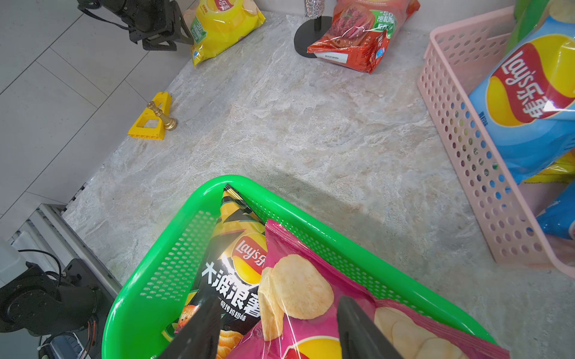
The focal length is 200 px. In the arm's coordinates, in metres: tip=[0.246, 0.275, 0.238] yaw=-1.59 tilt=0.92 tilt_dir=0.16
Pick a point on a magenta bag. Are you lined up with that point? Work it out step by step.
Magenta bag: at (308, 339)
Going straight down, the gripper lands at: (304, 298)
Error right in the picture ~ 0.004 m
Error up in the picture ~ -0.027 m
Picture right, in the arm's axes = (cos(yaw), sin(yaw)) = (cos(-1.59), sin(-1.59)) = (-0.019, -1.000)
Picture up, in the arm's axes = (-sin(yaw), cos(yaw)) = (1.000, -0.019)
Move = error right * picture right + error up * picture up = 0.004 * (-0.019, -1.000) + (-0.027) * (1.000, -0.019) = (-0.027, -0.003) m
Target = tip + move = (0.246, 0.275) + (-0.027, -0.003) = (0.219, 0.272) m
Distance to move = sqrt((-0.027)**2 + (-0.003)**2) = 0.027 m
Lined up (within 0.02 m)? 0.027 >= 0.02, so no
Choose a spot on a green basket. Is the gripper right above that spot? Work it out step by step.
Green basket: at (148, 304)
Going straight down, the gripper lands at: (304, 298)
Error right in the picture ~ -0.223 m
Error up in the picture ~ -0.011 m
Picture right, in the arm's axes = (cos(yaw), sin(yaw)) = (cos(-1.59), sin(-1.59)) = (-0.019, -1.000)
Picture up, in the arm's axes = (-sin(yaw), cos(yaw)) = (1.000, -0.019)
Move = error right * picture right + error up * picture up = -0.223 * (-0.019, -1.000) + (-0.011) * (1.000, -0.019) = (-0.007, 0.223) m
Target = tip + move = (0.246, 0.275) + (-0.007, 0.223) = (0.239, 0.498) m
Distance to move = sqrt((-0.007)**2 + 0.223**2) = 0.223 m
Lined up (within 0.02 m)? 0.223 >= 0.02, so no
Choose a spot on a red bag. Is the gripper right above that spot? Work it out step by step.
Red bag: at (354, 44)
Going straight down, the gripper lands at: (304, 298)
Error right in the picture ~ 0.103 m
Error up in the picture ~ 0.385 m
Picture right, in the arm's axes = (cos(yaw), sin(yaw)) = (cos(-1.59), sin(-1.59)) = (-0.019, -1.000)
Picture up, in the arm's axes = (-sin(yaw), cos(yaw)) = (1.000, -0.019)
Move = error right * picture right + error up * picture up = 0.103 * (-0.019, -1.000) + 0.385 * (1.000, -0.019) = (0.383, -0.110) m
Target = tip + move = (0.246, 0.275) + (0.383, -0.110) = (0.629, 0.165) m
Distance to move = sqrt(0.383**2 + (-0.110)**2) = 0.398 m
Lined up (within 0.02 m)? 0.398 >= 0.02, so no
